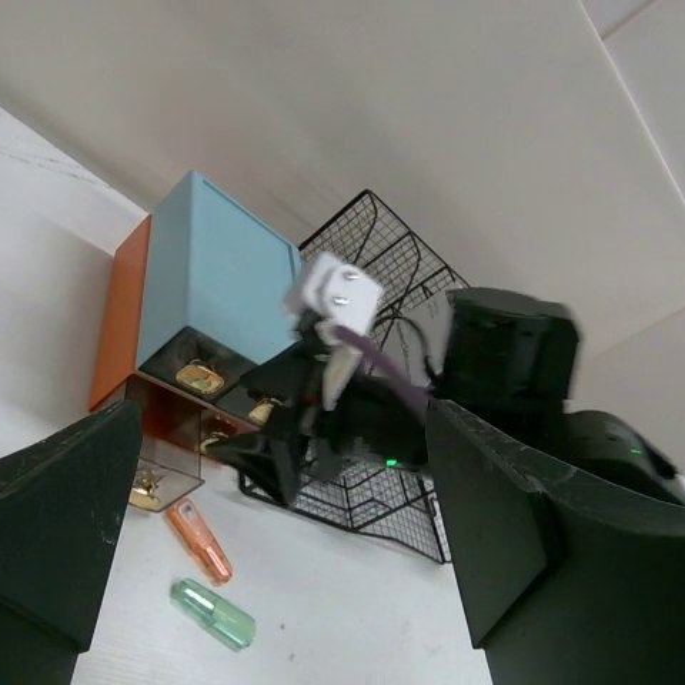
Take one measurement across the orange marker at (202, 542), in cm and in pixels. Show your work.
True span ≈ 8.4 cm
Edge pixels: (175, 504), (228, 580)
Span in the image = √((228 - 175)² + (580 - 504)²) = 93 px
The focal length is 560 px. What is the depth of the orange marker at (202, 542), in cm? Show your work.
Depth = focal length · true span / span in the image = 560 · 8.4 / 93 = 50.6 cm
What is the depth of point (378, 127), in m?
0.718
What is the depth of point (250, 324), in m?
0.499
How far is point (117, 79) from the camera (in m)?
0.655
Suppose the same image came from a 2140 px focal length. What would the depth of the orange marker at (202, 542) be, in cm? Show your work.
Depth = focal length · true span / span in the image = 2140 · 8.4 / 93 = 193.3 cm
